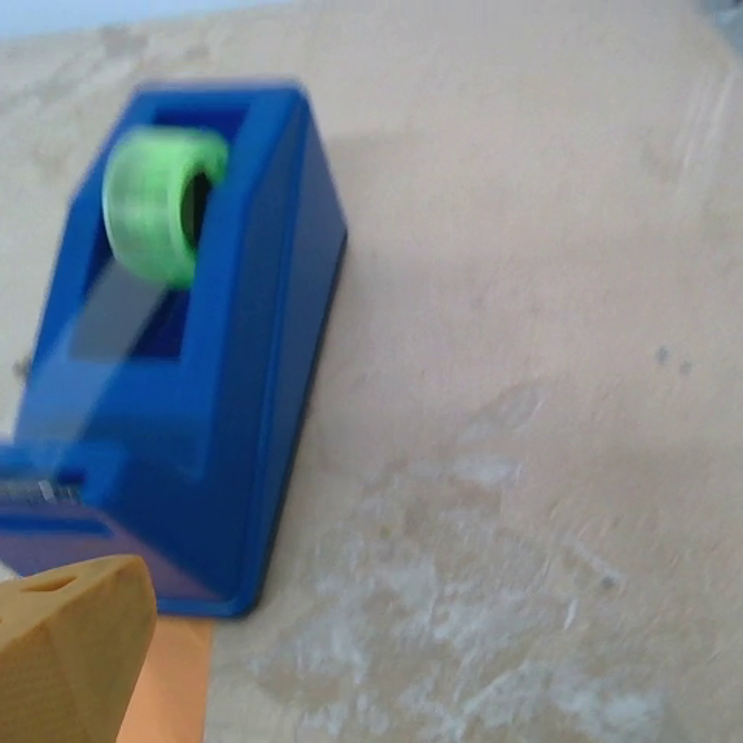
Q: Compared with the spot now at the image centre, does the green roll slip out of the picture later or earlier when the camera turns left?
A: Later.
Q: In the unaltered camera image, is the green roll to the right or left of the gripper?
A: Left.
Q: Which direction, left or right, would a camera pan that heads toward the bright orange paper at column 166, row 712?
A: Left.
